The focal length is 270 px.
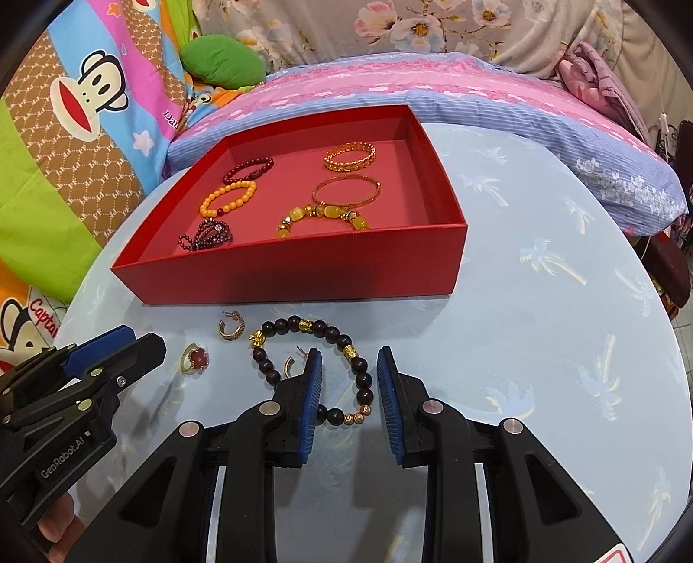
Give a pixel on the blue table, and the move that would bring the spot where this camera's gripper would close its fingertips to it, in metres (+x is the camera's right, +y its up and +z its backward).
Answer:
[542, 347], offset (0.104, 0.007, 0.014)

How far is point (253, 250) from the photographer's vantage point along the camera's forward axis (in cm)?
12.2

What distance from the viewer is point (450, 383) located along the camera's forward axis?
0.117 m

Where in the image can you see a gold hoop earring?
(288, 367)

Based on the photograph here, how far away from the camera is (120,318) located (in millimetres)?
183

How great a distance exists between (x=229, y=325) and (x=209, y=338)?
17mm

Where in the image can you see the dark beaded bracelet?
[363,375]

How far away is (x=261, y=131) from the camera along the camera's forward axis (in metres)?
0.281

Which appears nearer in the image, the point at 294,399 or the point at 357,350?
the point at 294,399

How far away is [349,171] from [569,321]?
0.757 feet

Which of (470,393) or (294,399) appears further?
(470,393)

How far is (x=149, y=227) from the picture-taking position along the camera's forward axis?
0.605ft

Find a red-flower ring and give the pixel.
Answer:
[196,358]

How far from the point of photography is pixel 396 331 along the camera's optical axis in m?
0.139

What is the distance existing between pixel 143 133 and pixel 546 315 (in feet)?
2.120

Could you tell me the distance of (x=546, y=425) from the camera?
9.1cm

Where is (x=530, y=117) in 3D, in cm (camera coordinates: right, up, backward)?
(29.8, 28.5, -29.1)

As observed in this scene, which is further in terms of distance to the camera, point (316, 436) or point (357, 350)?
point (357, 350)

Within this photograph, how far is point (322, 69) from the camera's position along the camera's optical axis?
69.9 centimetres

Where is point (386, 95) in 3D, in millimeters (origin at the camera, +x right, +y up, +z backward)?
(62, 315, -346)

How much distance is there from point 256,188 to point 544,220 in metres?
0.277
